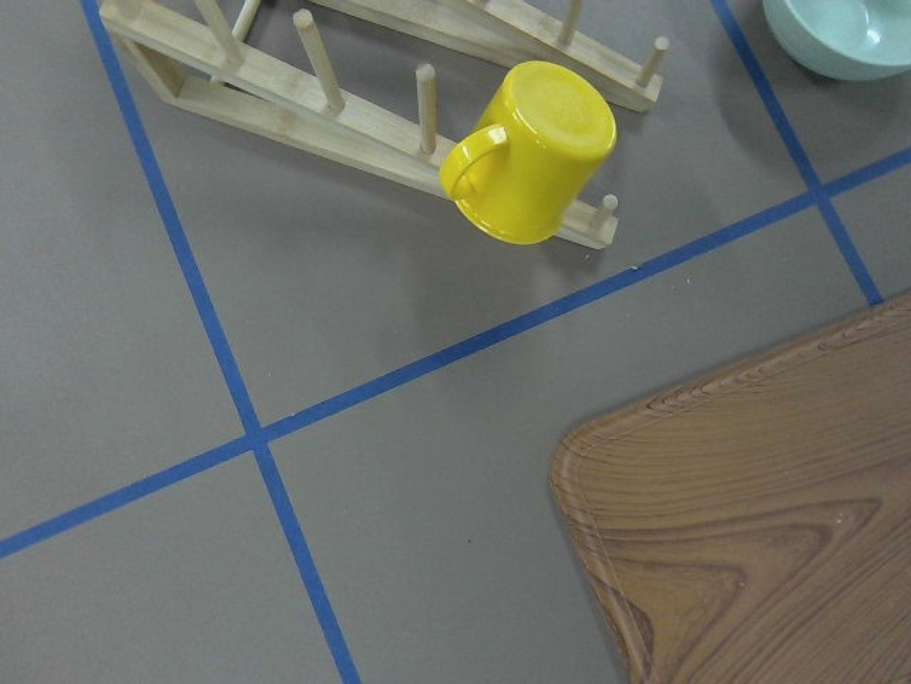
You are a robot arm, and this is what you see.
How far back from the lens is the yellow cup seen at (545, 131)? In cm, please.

Roughly 31.8 centimeters from the viewpoint.

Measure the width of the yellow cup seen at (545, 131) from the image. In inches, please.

Looks like 2.5 inches.

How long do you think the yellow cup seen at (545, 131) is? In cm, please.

About 9.2 centimeters.

